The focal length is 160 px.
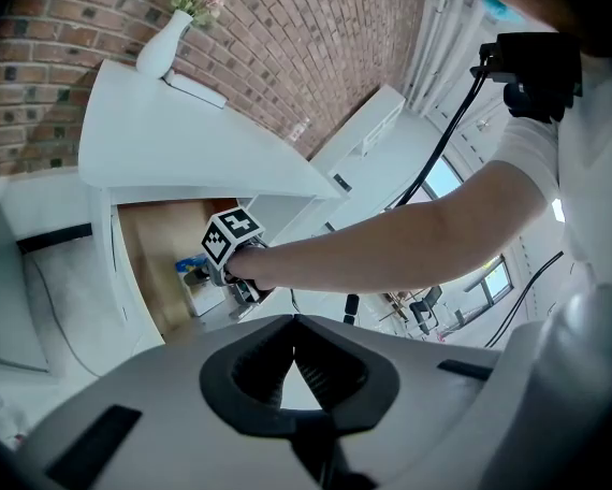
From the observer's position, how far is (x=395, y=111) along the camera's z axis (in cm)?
137.6

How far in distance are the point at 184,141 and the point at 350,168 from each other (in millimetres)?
2497

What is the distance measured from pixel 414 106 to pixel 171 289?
357.5 centimetres

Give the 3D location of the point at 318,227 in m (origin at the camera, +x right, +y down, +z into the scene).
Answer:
(0.150, -0.214, 1.942)

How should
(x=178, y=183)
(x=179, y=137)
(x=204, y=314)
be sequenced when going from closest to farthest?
1. (x=178, y=183)
2. (x=179, y=137)
3. (x=204, y=314)

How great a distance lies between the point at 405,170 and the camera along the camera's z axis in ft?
8.243

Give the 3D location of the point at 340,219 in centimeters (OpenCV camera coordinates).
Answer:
(67.6, -48.4, 307.3)

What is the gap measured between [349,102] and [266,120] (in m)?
1.035

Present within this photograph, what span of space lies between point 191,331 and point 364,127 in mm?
2047

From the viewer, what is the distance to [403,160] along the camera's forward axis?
2464 mm

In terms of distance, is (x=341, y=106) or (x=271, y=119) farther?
(x=341, y=106)

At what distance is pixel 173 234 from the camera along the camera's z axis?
1.039 ft

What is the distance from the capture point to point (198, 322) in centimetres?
29.6

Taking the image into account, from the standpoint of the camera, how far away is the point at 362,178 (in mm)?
2728

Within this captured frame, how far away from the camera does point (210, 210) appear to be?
433 millimetres

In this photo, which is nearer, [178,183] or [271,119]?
[178,183]

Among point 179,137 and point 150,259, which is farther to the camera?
point 150,259

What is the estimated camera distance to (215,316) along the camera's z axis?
0.317 meters

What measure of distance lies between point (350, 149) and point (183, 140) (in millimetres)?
1776

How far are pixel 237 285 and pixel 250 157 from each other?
0.290 m

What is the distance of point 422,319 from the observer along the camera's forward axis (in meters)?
2.322

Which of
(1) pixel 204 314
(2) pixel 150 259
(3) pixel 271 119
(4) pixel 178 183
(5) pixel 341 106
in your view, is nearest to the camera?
(4) pixel 178 183

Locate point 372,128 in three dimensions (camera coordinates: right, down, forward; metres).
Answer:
(0.720, -1.224, 1.429)
